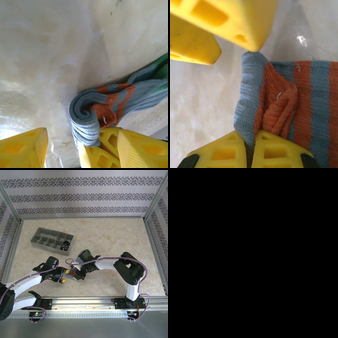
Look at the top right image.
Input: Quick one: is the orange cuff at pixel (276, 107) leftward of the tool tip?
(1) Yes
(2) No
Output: 2
